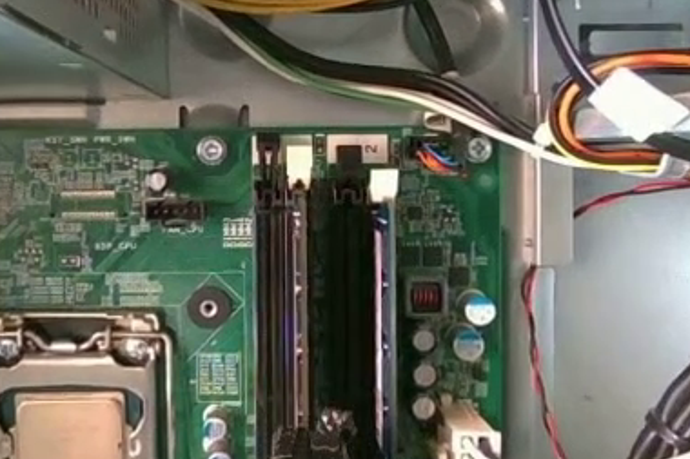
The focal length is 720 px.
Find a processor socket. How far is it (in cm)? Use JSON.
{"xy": [71, 429], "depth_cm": 19.4}
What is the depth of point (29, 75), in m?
0.149
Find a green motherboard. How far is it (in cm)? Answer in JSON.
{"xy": [51, 224], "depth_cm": 19.8}
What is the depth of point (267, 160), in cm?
19.2
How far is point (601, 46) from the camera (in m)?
0.198
